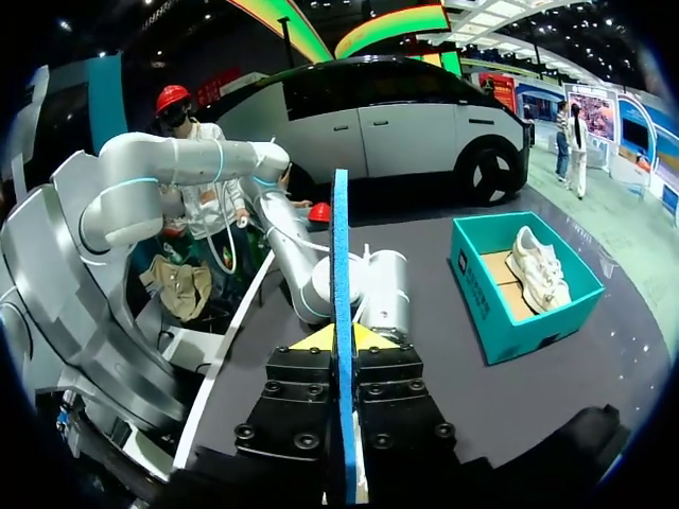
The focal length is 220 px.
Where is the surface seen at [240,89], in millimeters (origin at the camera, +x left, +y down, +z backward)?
(1291, -1914, -2078)

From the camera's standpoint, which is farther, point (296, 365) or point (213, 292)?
point (213, 292)

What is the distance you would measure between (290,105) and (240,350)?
2.510 metres

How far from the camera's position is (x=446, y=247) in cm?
70.2

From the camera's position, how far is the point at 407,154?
7.521 ft

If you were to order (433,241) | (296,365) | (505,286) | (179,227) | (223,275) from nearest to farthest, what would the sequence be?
(296,365)
(505,286)
(433,241)
(223,275)
(179,227)

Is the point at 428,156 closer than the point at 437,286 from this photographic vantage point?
No

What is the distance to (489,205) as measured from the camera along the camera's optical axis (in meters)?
2.481

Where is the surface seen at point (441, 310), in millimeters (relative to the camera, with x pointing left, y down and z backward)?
(-237, 161, -496)

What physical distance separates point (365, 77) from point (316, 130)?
0.824m

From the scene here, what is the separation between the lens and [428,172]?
2384 millimetres

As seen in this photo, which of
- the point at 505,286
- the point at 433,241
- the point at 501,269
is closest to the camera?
the point at 505,286

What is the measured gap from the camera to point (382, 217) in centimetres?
256.2

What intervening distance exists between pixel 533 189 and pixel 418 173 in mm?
2210

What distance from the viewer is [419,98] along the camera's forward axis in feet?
6.504

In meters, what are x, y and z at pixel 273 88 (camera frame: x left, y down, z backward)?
(0.810, -1.765, -2.014)

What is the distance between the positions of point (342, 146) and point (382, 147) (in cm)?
44.4

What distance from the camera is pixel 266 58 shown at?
389.9 centimetres

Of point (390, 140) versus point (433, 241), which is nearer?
point (433, 241)

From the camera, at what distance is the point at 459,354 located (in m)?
0.383

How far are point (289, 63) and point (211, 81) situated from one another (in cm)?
227.6

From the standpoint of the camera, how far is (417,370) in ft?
0.249

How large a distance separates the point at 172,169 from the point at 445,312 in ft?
2.153
